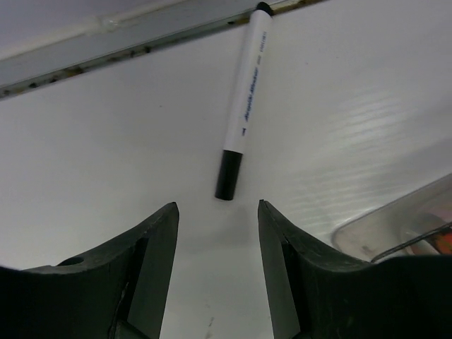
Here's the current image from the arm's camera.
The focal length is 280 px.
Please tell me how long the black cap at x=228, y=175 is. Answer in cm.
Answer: About 3.1 cm
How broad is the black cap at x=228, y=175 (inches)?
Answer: About 0.4 in
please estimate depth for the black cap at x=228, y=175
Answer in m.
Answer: About 0.178 m
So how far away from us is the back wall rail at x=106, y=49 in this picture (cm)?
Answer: About 20.3 cm
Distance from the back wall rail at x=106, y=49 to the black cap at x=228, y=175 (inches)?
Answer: About 5.1 in
